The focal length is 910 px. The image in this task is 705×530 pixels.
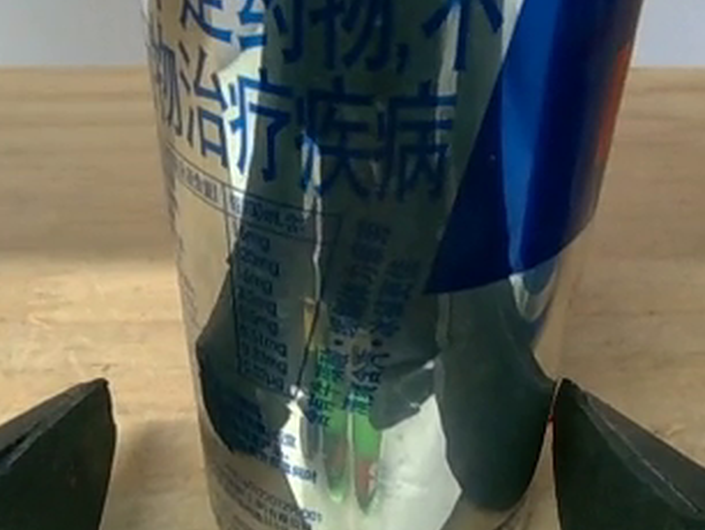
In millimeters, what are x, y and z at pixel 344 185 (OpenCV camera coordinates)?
(-1, -7, 86)

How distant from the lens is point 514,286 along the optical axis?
0.325ft

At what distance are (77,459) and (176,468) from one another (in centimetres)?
2.2

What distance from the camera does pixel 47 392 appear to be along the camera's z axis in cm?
16.5

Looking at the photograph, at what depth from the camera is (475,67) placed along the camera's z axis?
8.0 cm

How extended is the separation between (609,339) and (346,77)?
0.114m

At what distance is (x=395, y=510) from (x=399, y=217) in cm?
4.5

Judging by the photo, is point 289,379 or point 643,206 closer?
point 289,379

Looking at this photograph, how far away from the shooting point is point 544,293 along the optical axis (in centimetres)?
10.4

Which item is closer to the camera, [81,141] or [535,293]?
[535,293]

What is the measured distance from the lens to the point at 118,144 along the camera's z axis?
9.23 inches

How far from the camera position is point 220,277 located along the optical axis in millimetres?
99

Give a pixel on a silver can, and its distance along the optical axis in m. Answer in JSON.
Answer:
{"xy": [365, 213], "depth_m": 0.088}

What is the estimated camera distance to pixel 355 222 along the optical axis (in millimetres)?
89

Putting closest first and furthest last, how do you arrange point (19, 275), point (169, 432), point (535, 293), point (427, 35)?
point (427, 35) < point (535, 293) < point (169, 432) < point (19, 275)

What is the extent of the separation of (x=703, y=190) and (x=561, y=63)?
0.510 feet

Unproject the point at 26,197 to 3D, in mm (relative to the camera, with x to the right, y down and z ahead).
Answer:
(-77, -16, 215)

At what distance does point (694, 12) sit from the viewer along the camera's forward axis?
392mm
